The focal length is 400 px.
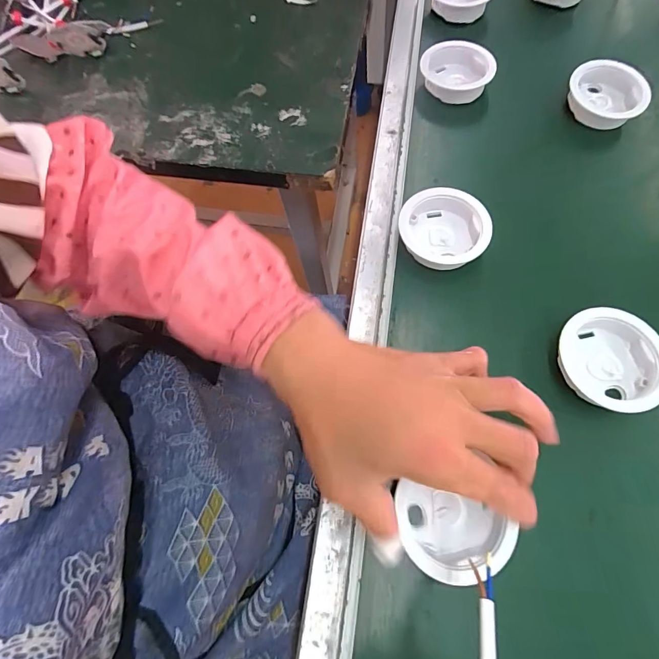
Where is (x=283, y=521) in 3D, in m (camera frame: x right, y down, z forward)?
(-0.040, 0.179, 0.405)

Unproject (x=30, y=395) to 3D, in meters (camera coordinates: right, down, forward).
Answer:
(-0.146, 0.031, 0.216)

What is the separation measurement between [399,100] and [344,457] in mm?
339

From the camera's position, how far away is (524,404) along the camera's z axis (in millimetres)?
226

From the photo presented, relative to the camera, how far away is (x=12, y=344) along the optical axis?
213 mm

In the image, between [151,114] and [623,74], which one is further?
[151,114]

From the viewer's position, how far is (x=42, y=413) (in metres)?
0.224

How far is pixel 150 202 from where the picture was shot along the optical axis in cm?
26.7

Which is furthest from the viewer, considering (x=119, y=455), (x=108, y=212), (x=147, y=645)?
(x=147, y=645)

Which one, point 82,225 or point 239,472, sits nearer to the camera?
point 82,225

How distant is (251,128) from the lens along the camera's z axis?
1.374ft

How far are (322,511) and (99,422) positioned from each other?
156mm

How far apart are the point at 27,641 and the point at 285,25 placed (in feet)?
1.896

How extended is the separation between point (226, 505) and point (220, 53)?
48.7cm

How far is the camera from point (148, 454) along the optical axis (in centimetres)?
33.3

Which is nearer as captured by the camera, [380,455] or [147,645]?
[380,455]

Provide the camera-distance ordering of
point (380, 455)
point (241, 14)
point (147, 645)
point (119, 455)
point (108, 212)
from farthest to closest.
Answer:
point (241, 14)
point (147, 645)
point (119, 455)
point (108, 212)
point (380, 455)

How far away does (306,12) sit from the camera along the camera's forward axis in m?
0.474

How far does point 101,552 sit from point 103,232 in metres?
0.180

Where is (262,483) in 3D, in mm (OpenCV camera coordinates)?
(-56, 133, 375)

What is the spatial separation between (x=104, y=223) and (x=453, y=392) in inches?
9.08

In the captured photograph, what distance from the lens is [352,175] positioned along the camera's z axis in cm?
109.1

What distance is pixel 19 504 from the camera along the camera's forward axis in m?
0.212
